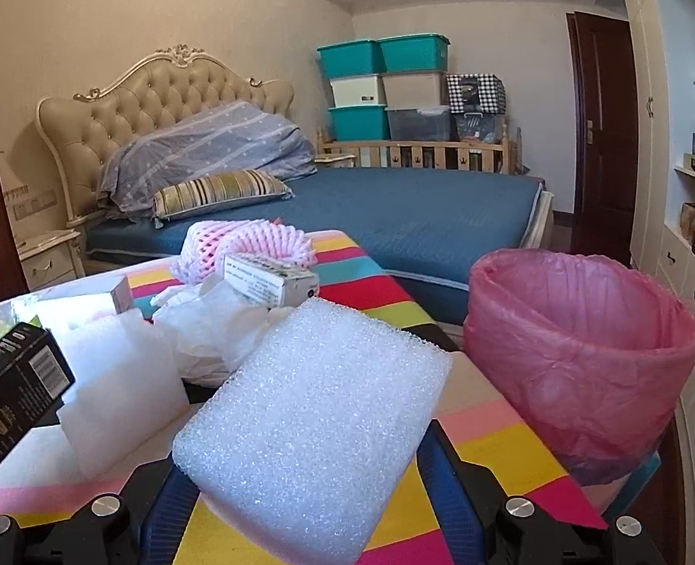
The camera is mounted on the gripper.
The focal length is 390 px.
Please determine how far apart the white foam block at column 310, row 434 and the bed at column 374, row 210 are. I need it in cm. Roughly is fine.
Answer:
123 centimeters
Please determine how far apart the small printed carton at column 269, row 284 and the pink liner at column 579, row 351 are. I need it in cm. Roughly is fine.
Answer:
21 centimeters
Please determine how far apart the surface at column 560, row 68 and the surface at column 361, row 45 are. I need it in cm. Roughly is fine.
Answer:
193 centimeters
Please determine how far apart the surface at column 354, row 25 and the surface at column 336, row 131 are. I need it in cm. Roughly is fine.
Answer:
160 centimeters
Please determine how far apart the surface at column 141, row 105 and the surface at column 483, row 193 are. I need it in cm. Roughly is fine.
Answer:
194 centimeters
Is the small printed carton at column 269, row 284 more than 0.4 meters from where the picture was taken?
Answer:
no
